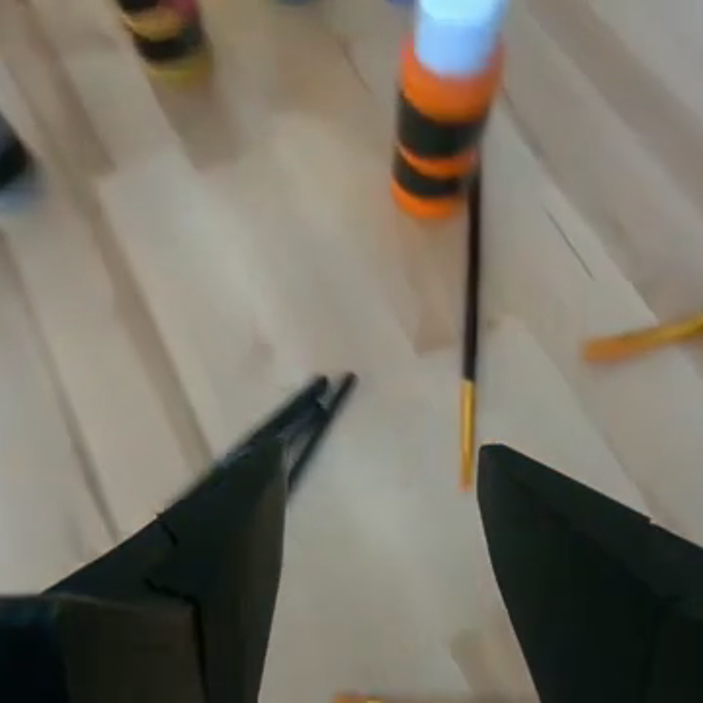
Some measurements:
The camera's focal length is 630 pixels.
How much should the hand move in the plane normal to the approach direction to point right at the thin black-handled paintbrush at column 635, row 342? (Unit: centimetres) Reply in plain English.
To line the gripper up with the thin black-handled paintbrush at column 635, row 342 in its own frame, it should move 10.9 cm to the right and 2.2 cm down.

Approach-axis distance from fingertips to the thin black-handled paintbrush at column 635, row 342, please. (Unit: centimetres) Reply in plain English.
The remaining forward travel before the fingers are even with the thin black-handled paintbrush at column 635, row 342 is 13.5 cm.

